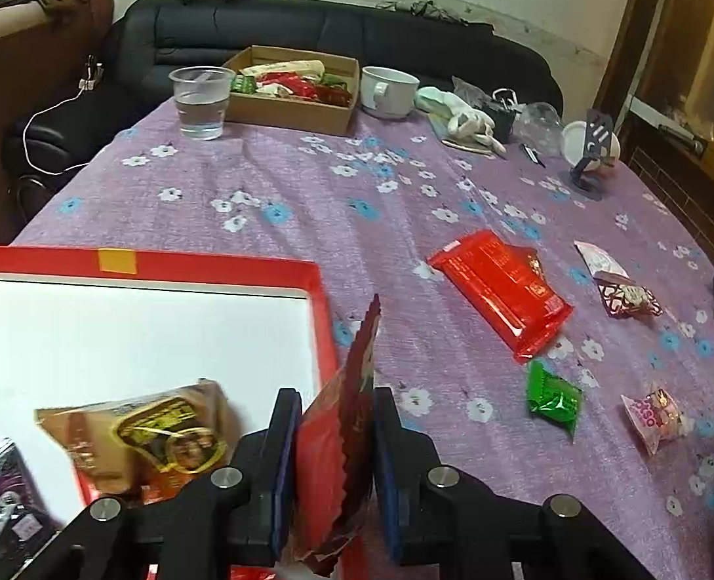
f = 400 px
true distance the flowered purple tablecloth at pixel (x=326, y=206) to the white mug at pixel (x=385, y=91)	26.2 cm
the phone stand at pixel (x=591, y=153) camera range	50.8 cm
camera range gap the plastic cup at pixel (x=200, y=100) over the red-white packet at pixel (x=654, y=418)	15.8 cm
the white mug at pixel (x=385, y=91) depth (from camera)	50.4 cm
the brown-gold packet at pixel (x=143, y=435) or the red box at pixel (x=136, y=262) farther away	the red box
